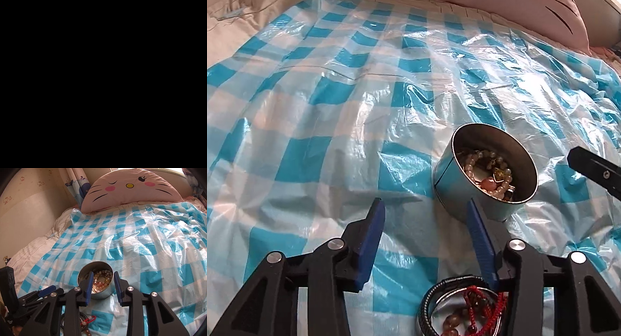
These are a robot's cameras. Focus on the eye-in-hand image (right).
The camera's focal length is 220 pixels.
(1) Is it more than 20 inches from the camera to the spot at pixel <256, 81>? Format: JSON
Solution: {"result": false}
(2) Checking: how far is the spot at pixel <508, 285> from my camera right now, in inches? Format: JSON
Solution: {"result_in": 2.6}
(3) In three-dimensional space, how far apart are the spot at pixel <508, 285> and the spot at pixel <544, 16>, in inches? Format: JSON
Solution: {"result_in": 36.5}
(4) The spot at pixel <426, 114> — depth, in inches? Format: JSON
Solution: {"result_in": 10.2}
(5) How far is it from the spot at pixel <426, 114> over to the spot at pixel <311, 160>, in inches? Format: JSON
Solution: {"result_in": 5.7}
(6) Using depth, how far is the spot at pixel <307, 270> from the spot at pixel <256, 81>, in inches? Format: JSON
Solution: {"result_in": 11.2}
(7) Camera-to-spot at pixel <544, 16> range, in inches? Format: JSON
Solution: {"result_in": 22.2}
